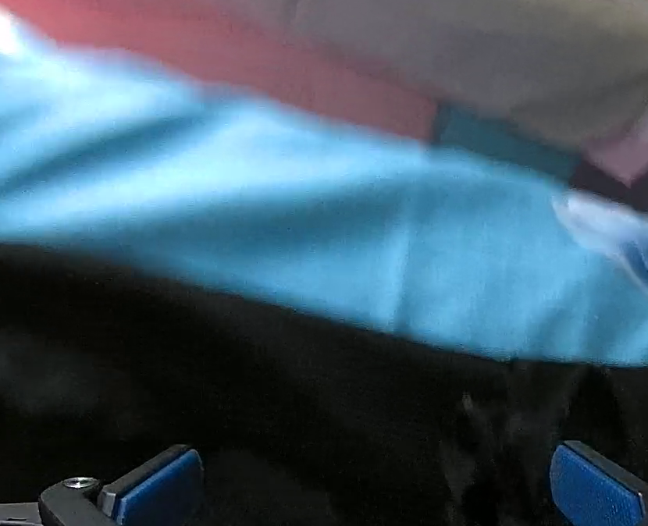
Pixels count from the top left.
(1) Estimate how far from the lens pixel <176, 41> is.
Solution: 670 millimetres.
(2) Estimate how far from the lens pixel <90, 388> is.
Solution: 181 millimetres.
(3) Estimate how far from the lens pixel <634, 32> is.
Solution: 605 millimetres.
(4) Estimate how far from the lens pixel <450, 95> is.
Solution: 687 millimetres.
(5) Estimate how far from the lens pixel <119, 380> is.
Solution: 185 millimetres.
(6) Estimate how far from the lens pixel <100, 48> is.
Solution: 676 millimetres.
